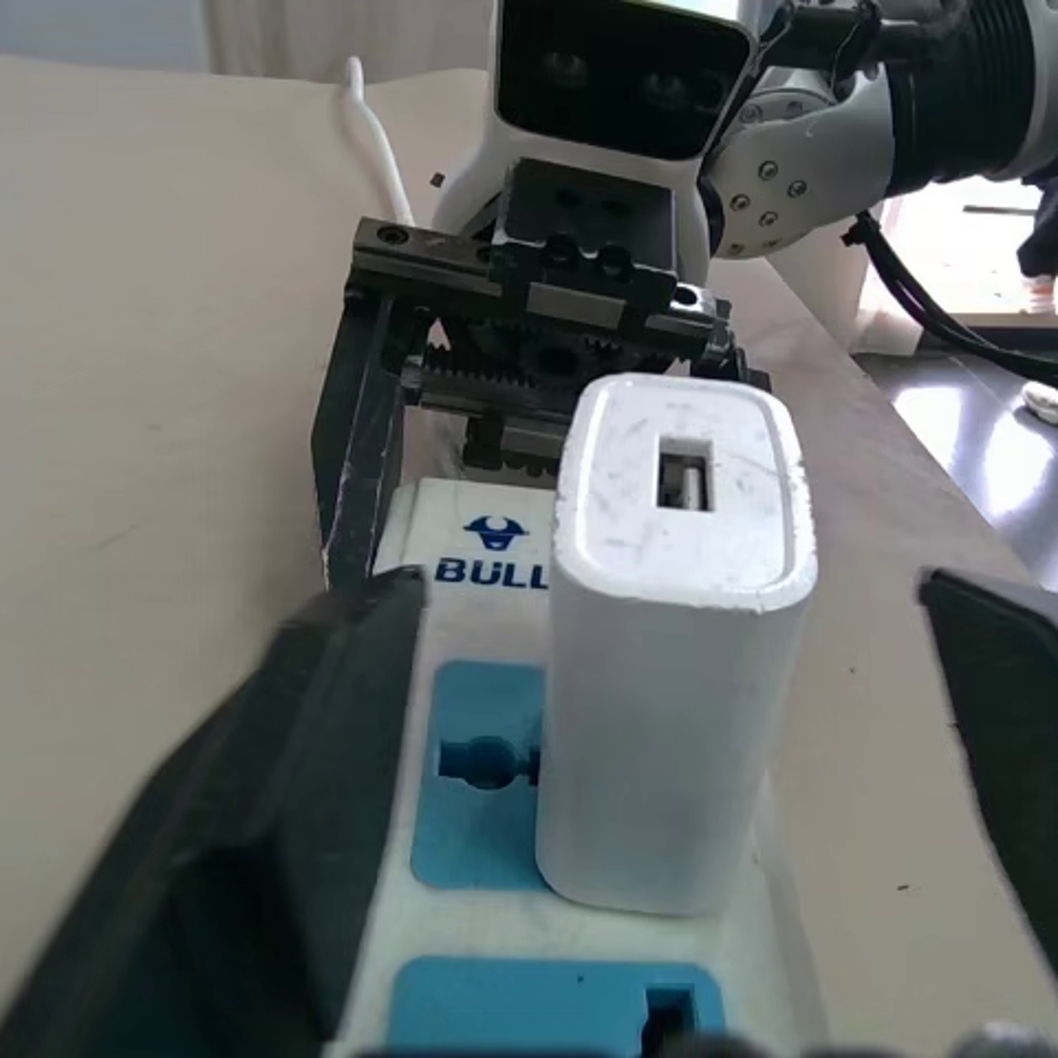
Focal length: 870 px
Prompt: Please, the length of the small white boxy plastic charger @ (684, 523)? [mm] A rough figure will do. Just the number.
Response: 66

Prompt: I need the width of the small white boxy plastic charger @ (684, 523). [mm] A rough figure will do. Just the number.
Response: 25

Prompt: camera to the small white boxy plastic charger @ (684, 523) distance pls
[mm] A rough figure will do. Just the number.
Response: 92

